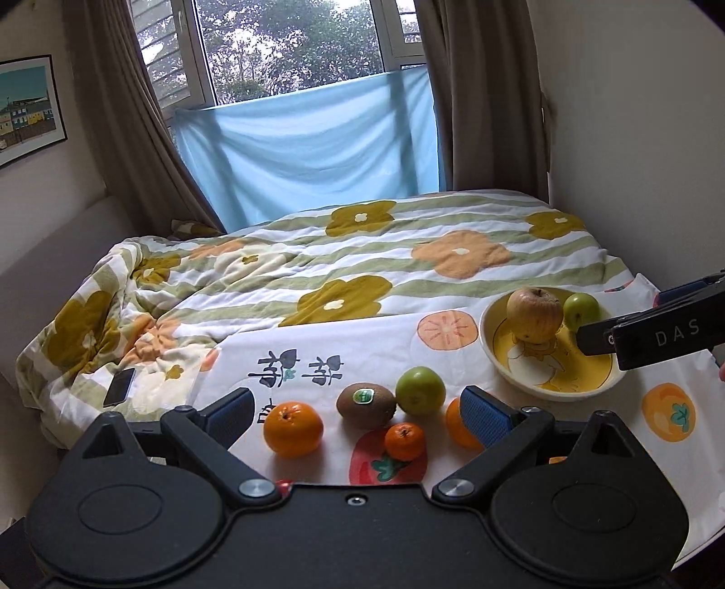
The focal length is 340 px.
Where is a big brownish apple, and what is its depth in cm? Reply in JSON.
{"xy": [533, 312], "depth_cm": 35.1}
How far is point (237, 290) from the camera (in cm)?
104.3
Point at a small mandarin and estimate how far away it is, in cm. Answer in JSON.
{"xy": [404, 441], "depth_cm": 29.8}
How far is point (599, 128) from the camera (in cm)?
84.4
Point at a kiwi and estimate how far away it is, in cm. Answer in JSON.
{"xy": [366, 404], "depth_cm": 33.0}
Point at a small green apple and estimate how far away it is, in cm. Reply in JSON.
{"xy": [579, 311], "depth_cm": 35.8}
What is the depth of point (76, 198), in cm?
115.7
